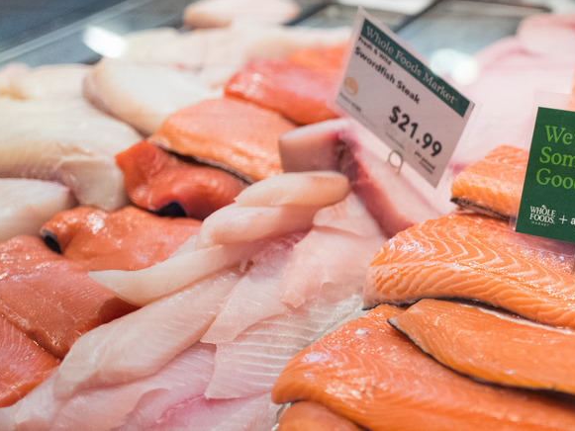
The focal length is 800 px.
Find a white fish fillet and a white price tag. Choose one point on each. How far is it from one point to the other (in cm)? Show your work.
White fish fillet: at (143, 337), depth ≈ 50.7 cm
White price tag: at (403, 99), depth ≈ 59.3 cm
Offset in the image plane ≈ 23.5 cm
Depth offset = 59.3 − 50.7 = 8.6 cm
Total distance = √(offset in the image plane² + depth offset²) = √(23.5² + 8.6²) = 25.0 cm
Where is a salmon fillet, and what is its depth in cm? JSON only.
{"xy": [116, 236], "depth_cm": 60.4}
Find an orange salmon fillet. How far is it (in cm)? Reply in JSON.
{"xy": [227, 136], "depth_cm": 67.2}
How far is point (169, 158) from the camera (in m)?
0.673
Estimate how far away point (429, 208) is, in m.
0.608
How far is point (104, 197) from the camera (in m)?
0.638
